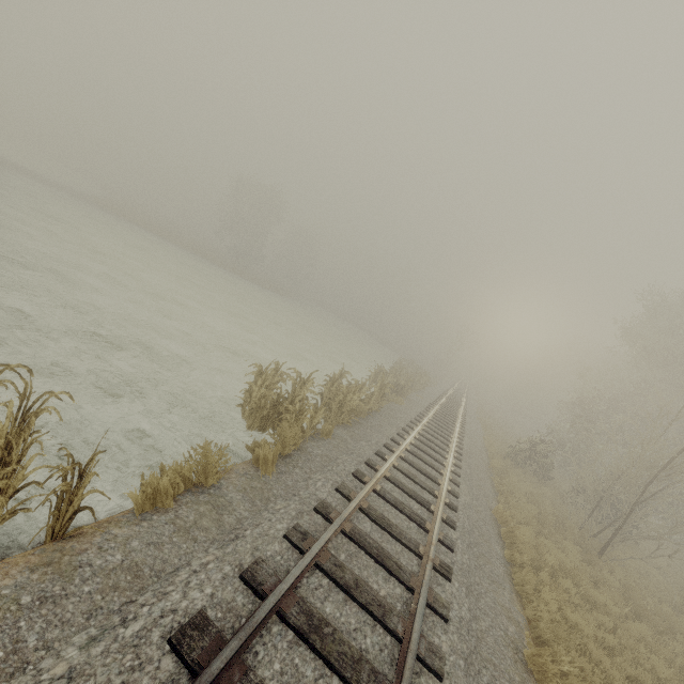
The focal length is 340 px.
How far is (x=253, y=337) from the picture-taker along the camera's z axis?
18.8 m

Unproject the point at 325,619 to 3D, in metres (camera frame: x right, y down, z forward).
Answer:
(-0.19, 3.18, 3.92)

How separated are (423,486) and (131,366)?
8289 millimetres

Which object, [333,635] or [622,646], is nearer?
[333,635]

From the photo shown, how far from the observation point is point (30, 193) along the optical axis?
22344mm

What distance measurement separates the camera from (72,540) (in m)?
3.66

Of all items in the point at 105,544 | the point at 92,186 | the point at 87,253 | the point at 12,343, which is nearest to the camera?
the point at 105,544

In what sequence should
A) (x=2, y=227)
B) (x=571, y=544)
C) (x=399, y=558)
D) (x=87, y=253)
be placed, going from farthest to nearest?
(x=87, y=253) → (x=2, y=227) → (x=571, y=544) → (x=399, y=558)

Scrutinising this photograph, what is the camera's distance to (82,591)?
3139mm

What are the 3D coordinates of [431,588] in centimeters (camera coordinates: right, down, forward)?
(140, 387, 538)

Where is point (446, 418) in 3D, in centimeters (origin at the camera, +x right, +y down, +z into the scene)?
(616, 452, 2022)

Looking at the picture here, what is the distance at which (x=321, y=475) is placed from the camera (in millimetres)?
7113

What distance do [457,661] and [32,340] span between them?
10012 mm

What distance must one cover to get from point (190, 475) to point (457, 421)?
61.6ft

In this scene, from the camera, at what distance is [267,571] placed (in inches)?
162

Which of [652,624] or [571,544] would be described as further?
[571,544]

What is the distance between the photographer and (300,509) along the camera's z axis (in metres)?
5.62

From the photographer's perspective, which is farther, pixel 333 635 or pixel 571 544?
pixel 571 544
